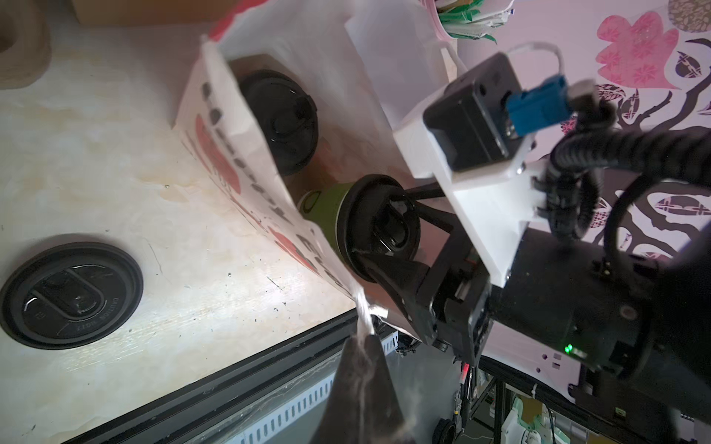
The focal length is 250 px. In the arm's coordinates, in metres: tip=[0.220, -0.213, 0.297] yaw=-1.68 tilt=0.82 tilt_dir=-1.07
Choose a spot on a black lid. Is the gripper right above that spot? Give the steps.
Black lid: at (70, 296)
Going straight down, the gripper lands at: (204, 248)
Offset right in the picture: about -0.108 m
Offset up in the picture: about -0.024 m
Picture right, in the arm's axes = (cos(yaw), sin(yaw)) = (cos(-1.68), sin(-1.68)) = (-0.109, -0.994)
Picture up, in the arm's axes = (-sin(yaw), cos(yaw)) = (0.994, -0.109)
Move = offset right * picture right + offset up * picture up = -0.108 * (-0.109, -0.994) + (-0.024) * (0.994, -0.109) = (-0.012, 0.110) m
New position = tip + move = (0.220, -0.213) + (-0.012, 0.110) = (0.208, -0.103) m
Distance to move = sqrt((-0.012)^2 + 0.110^2) = 0.111 m
Lined up (within 0.02 m)? 0.111 >= 0.02, so no
